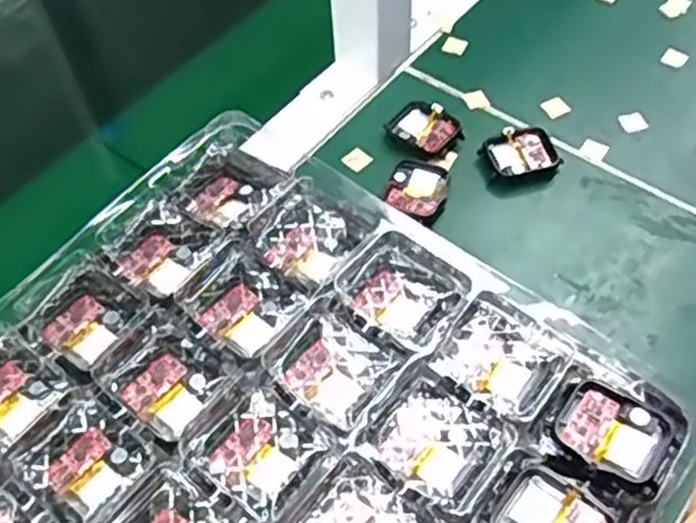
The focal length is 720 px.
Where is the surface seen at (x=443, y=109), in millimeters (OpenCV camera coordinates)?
(63, -100, 488)

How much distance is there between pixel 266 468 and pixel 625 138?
33.3cm

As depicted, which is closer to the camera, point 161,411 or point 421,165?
point 161,411

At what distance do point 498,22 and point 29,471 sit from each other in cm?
44.3

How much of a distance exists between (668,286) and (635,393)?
0.419 ft

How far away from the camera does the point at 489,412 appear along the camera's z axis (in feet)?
0.995

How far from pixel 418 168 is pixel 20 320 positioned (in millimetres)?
250

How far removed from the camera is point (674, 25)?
0.549 metres

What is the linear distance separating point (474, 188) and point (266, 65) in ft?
1.760

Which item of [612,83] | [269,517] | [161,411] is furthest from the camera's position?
[612,83]

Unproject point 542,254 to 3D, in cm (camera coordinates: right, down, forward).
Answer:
(11.6, -0.3, 43.1)

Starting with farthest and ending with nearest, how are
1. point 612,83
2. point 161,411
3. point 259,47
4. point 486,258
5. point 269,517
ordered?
point 259,47 → point 612,83 → point 486,258 → point 161,411 → point 269,517

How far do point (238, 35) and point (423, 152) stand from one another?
52.1 cm

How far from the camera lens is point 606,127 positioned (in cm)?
49.1

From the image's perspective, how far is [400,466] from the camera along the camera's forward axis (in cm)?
29.1

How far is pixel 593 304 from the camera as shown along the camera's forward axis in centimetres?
41.0

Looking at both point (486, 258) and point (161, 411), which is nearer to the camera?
point (161, 411)

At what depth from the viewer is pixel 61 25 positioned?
80.3 centimetres

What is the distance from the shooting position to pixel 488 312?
332 millimetres

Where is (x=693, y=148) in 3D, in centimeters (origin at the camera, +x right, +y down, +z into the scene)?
(22.8, -7.3, 48.0)

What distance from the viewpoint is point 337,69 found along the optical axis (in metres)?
0.509

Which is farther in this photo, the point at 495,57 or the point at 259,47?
the point at 259,47

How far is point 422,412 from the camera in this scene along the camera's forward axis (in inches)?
12.01
